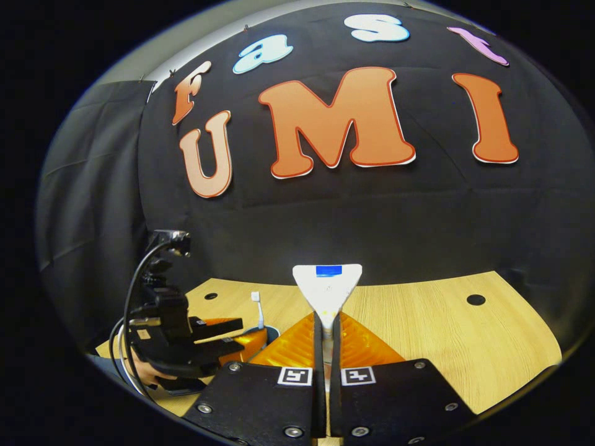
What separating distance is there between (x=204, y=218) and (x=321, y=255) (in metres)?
0.460

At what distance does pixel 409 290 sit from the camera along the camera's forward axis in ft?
1.459

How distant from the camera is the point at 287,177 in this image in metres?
0.509

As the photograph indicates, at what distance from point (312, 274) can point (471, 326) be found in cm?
39.4

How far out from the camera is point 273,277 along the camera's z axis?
66.2cm

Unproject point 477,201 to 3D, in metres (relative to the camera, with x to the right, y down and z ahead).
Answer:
(0.425, -0.065, 0.323)

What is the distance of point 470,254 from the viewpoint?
1.228 feet

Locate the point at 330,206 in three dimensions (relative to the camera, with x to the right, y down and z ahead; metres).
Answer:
(0.083, -0.047, 0.493)

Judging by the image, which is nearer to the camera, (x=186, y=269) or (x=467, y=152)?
(x=467, y=152)

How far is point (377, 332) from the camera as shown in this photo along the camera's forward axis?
1.080 feet

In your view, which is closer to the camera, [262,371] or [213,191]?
[262,371]

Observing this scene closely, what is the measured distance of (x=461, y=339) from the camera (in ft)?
0.689

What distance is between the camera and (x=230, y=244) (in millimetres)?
686

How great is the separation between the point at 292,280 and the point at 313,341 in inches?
22.05

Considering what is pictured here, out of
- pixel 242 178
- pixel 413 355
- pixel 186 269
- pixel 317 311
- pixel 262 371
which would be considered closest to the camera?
pixel 262 371

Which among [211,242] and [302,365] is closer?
[302,365]

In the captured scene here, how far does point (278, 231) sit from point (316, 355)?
0.507m

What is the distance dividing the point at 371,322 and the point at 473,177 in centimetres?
45.5

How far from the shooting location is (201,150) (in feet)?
1.983

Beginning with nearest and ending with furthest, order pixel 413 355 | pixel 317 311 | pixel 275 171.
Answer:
pixel 317 311, pixel 413 355, pixel 275 171

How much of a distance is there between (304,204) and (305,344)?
44.6 cm

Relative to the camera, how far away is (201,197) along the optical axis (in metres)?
0.665

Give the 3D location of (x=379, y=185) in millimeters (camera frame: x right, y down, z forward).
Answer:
(186, -101, 422)
